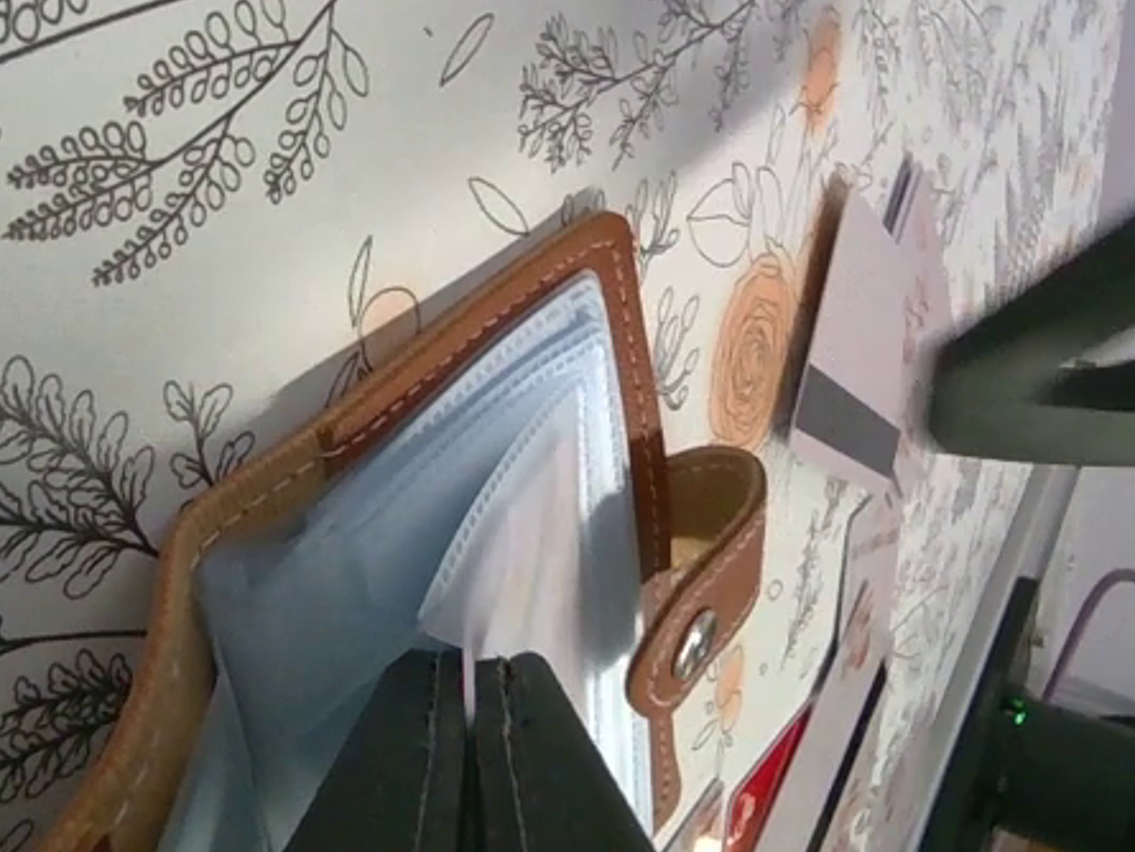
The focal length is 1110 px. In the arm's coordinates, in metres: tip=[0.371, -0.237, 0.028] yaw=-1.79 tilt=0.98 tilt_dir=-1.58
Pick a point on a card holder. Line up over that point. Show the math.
Card holder: pixel (689, 501)
Going straight down, the gripper lands at: (301, 642)
Gap right in the picture: about 0.064 m
Gap up in the picture: about -0.007 m, ignoring height (the point only appears above the landing spot because of the viewpoint)
Picture right, in the arm's axes = (cos(yaw), sin(yaw)) = (cos(-1.79), sin(-1.79)) = (-0.217, -0.976)
Picture up, in the arm's axes = (-sin(yaw), cos(yaw)) = (0.976, -0.217)
Move = gap right * picture right + gap up * picture up = 0.064 * (-0.217, -0.976) + (-0.007) * (0.976, -0.217) = (-0.021, -0.061) m
Target = tip + move = (0.371, -0.237) + (-0.021, -0.061) = (0.350, -0.298) m
Length of the move = sqrt((-0.021)^2 + (-0.061)^2) = 0.065 m
Lined up to begin with (within 0.02 m)? 0.065 >= 0.02, so no
